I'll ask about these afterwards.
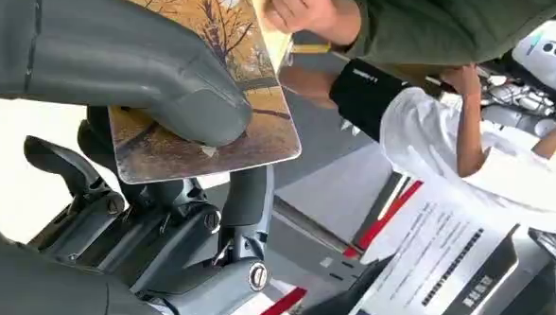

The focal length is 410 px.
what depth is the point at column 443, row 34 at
About 0.80 meters
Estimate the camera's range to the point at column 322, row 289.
About 1.47 meters
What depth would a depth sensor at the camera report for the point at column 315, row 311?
About 1.46 meters
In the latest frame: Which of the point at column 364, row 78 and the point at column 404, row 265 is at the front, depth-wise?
The point at column 364, row 78
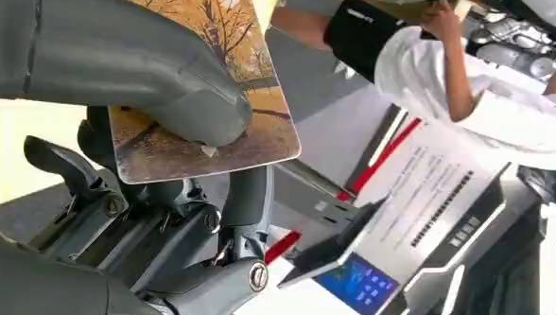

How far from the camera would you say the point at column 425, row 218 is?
About 5.31 meters
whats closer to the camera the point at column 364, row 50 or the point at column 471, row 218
The point at column 364, row 50
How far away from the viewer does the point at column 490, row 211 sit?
About 5.03 meters
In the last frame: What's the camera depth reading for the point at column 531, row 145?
About 1.54 meters
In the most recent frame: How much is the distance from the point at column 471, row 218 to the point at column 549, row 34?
About 3.05 meters
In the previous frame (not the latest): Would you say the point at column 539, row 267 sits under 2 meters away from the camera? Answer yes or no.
No
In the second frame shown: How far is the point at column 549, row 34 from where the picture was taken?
About 2.53 meters
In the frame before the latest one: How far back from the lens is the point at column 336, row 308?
About 1.35 meters
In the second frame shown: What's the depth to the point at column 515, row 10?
About 2.57 meters
